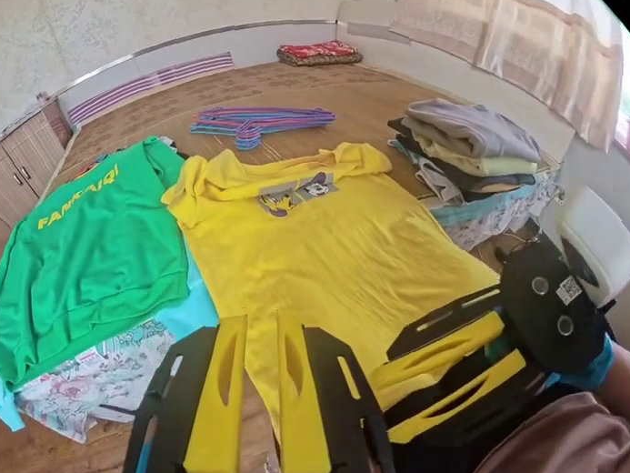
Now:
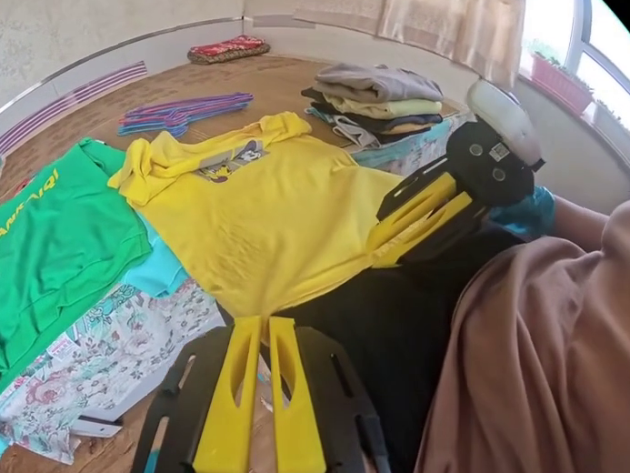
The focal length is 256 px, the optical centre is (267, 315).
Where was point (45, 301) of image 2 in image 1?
[81, 312]
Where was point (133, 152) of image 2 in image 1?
[187, 169]
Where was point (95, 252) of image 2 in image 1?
[136, 276]
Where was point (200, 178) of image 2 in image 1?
[258, 207]
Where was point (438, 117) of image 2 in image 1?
[531, 178]
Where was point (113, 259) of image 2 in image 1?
[150, 289]
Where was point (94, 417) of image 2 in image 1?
[113, 405]
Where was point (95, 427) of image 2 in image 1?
[113, 413]
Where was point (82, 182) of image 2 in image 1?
[138, 188]
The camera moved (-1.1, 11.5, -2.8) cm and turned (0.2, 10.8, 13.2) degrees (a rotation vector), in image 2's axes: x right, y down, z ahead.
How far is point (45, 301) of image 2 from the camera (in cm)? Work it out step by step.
In image 1: (81, 312)
Lens distortion: too large to triangulate
Estimated depth ~ 38.2 cm
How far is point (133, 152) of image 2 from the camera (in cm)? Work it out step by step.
In image 1: (187, 169)
Lens distortion: too large to triangulate
Estimated depth ~ 41.1 cm
